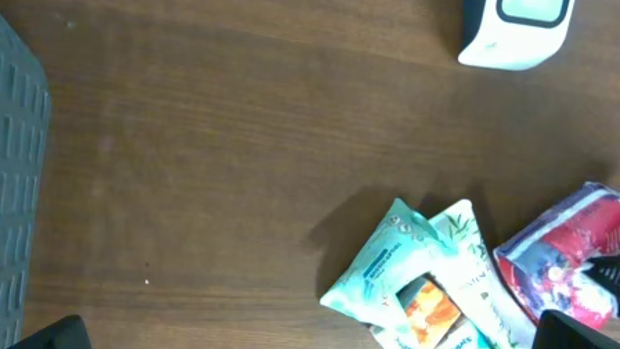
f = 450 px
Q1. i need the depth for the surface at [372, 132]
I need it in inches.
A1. The camera is separated from the surface at [372, 132] by 17.8 in.

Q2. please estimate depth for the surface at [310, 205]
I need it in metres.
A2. Along the camera's viewing axis, the surface at [310, 205] is 0.436 m out.

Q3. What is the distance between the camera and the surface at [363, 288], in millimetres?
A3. The surface at [363, 288] has a depth from the camera of 410 mm.

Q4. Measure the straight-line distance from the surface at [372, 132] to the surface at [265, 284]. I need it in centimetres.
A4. The surface at [372, 132] and the surface at [265, 284] sit about 18.3 cm from each other.

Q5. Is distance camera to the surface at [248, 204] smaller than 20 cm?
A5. No.

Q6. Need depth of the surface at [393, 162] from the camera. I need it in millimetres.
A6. Along the camera's viewing axis, the surface at [393, 162] is 454 mm out.

